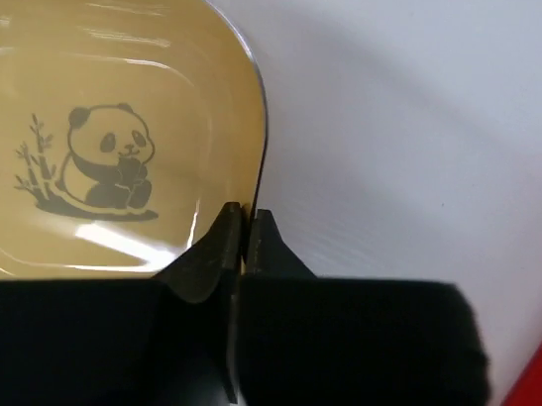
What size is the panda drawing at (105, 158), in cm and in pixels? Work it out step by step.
True size ≈ 4.4 cm
Edges: (102, 208), (110, 105)
Size in the image = sqrt((110 - 102)^2 + (208 - 105)^2) = 103 px
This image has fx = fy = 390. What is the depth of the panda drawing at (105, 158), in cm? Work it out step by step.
Distance = focal length * true size / size in the image = 390 * 4.4 / 103 = 16.7 cm
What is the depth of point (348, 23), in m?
0.165
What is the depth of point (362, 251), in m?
0.189
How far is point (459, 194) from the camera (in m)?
0.191
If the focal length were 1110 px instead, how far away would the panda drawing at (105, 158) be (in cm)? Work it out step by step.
Distance = focal length * true size / size in the image = 1110 * 4.4 / 103 = 47.4 cm
